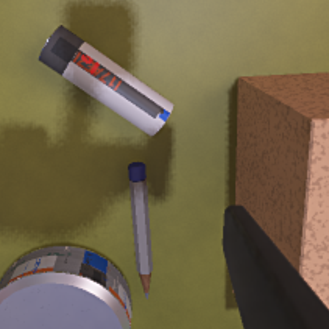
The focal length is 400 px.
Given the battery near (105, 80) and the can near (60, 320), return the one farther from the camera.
the can
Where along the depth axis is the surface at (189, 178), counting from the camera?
9 inches
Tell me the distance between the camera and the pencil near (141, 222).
9 inches
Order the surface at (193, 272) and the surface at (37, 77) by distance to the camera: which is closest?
the surface at (37, 77)
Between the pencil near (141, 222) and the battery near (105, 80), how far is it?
3 inches
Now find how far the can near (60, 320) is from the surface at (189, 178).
4 inches
